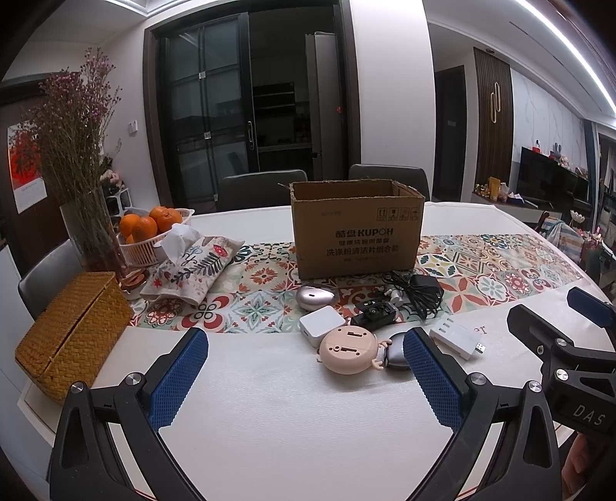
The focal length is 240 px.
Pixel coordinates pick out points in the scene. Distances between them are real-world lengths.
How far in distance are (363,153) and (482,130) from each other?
1923mm

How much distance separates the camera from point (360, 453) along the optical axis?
177 mm

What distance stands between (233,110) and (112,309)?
1.591 meters

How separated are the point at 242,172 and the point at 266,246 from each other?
129.2cm

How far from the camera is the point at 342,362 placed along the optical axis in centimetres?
24.5

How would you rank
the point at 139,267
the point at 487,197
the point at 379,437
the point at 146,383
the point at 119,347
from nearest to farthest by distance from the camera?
the point at 146,383 < the point at 379,437 < the point at 119,347 < the point at 139,267 < the point at 487,197

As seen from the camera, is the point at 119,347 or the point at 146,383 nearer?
the point at 146,383

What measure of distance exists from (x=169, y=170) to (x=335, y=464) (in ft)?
6.601

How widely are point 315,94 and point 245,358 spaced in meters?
1.786

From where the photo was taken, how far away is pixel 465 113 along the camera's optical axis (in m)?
2.076

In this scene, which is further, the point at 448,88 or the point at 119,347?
the point at 448,88

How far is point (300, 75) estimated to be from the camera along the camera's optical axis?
4.648 ft

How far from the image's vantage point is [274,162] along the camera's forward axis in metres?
1.831

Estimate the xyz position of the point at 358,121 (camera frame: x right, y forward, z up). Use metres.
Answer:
(0.350, 1.343, 0.930)

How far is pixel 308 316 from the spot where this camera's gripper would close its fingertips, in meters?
0.199

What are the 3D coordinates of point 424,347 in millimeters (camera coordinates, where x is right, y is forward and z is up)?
(51, 87, -36)

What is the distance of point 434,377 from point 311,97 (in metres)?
1.864

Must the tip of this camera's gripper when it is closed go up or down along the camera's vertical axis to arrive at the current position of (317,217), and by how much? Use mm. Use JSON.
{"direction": "up", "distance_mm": 104}

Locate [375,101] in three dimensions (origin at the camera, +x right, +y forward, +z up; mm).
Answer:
(467, 1261, 1070)

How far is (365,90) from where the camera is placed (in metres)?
1.223

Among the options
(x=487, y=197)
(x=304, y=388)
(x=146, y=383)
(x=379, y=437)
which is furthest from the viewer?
(x=487, y=197)

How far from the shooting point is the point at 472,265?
17.08 inches

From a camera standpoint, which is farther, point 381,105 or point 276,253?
point 381,105

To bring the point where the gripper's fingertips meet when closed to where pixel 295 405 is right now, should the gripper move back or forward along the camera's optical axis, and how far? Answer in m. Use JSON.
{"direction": "forward", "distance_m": 0.103}

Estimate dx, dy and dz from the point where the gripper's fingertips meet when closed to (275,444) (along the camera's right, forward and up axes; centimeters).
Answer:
(-3.1, 6.1, -15.5)

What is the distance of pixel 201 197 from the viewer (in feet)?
5.665

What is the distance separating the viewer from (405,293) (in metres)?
0.378
